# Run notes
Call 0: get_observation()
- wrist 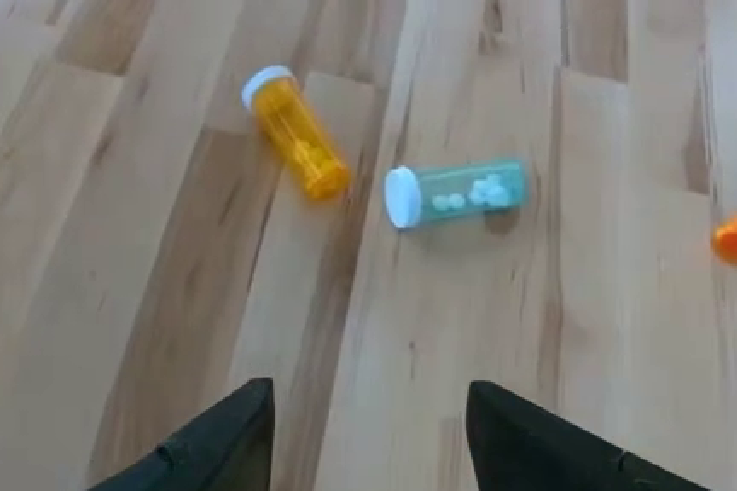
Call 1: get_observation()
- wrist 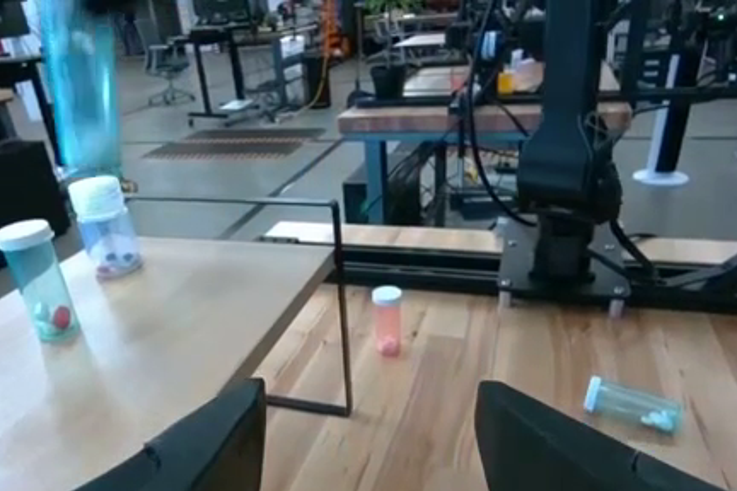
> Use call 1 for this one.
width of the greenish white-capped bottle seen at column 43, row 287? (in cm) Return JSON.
{"answer_cm": 2.3}
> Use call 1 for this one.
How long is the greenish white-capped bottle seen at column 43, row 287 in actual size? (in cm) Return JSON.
{"answer_cm": 6.7}
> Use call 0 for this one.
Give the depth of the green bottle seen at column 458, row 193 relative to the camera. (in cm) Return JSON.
{"answer_cm": 25.9}
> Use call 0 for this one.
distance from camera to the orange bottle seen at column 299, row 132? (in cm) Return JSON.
{"answer_cm": 26.0}
